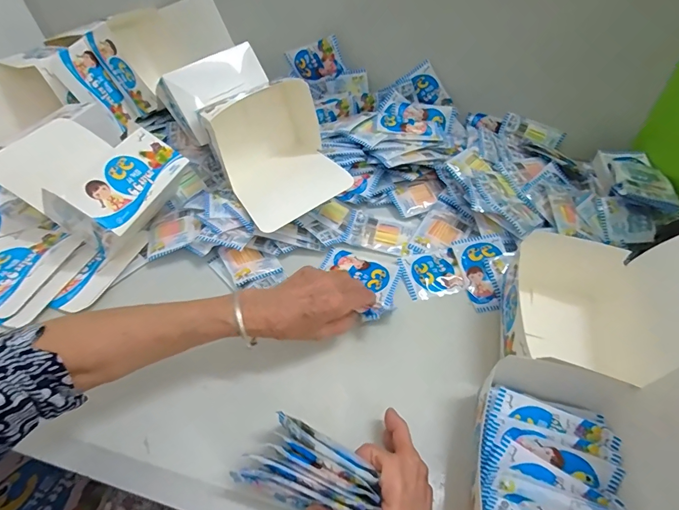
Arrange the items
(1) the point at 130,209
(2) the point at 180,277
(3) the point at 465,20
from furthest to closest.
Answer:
(3) the point at 465,20 > (2) the point at 180,277 > (1) the point at 130,209

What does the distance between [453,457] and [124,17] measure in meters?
0.815

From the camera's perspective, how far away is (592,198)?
535mm

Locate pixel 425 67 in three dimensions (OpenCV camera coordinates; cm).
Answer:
(13.8, -30.1, 61.2)

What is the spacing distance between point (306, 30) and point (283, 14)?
45 millimetres

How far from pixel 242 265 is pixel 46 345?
0.751ft

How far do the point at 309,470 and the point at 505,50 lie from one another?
2.399 feet

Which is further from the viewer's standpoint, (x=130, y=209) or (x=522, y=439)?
(x=130, y=209)

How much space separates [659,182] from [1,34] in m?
1.190

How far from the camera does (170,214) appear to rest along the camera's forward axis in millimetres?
552

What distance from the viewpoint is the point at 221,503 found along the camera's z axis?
0.342 metres

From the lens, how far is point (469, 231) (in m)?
0.542

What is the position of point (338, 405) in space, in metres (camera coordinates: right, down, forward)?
(-0.002, 0.156, 0.395)

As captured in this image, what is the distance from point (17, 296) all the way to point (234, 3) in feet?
1.692

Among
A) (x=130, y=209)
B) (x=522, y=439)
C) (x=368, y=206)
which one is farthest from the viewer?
(x=368, y=206)

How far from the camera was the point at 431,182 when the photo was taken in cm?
58.8

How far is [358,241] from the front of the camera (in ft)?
1.736

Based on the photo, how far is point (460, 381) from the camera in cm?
40.9

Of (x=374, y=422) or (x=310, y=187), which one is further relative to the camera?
(x=310, y=187)

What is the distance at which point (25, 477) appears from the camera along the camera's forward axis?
2.179 ft

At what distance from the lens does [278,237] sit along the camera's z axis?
1.695ft

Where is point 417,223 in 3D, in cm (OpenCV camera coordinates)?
(11.3, -4.6, 55.3)
